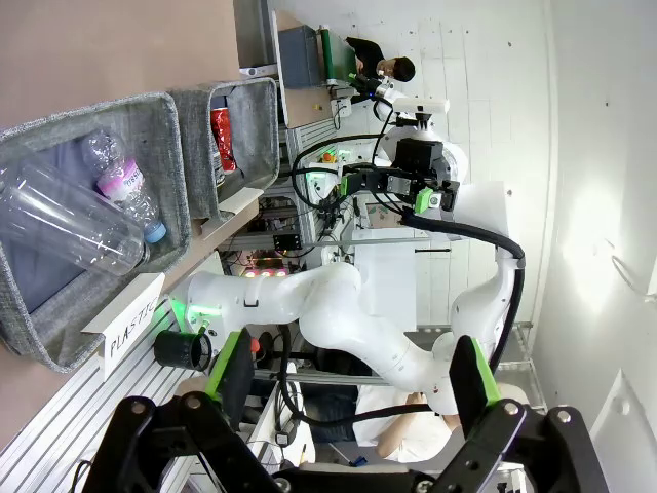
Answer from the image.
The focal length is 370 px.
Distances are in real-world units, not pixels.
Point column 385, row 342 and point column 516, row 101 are 3.61m apart.
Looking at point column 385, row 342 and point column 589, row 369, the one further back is point column 589, row 369.
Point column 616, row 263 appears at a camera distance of 2.46m.
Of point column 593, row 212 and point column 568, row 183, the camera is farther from point column 568, row 183.
